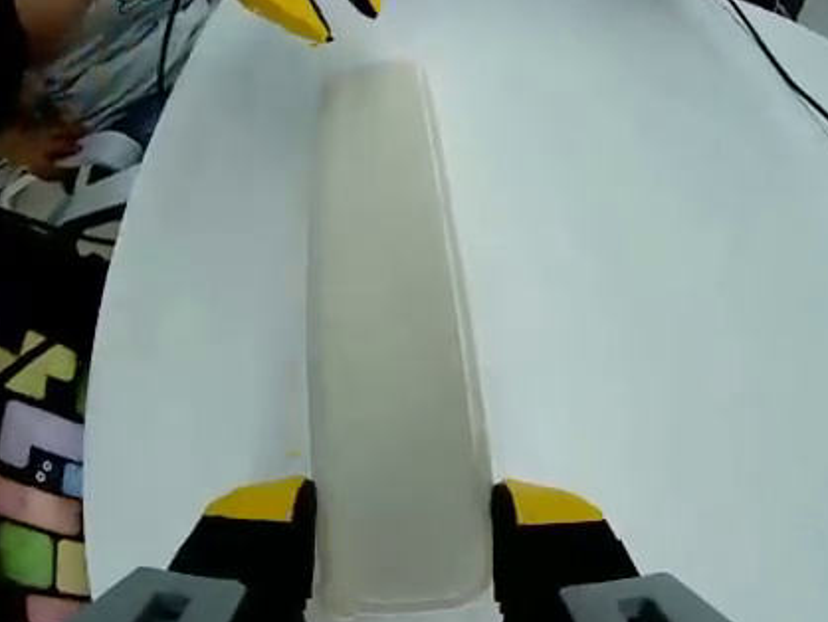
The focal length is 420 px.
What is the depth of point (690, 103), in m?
0.22
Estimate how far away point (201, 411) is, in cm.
15.5
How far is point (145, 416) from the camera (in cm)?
15.5
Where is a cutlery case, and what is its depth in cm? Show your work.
Pixel: (393, 317)
Opposite edges: (307, 345), (469, 329)
Size in the image = √((469 − 307)² + (345 − 329)²) = 163 px
Actual size ≈ 4.9 cm
Distance from the camera = focal length × actual size / size in the image = 420 × 4.9 / 163 = 12.6 cm
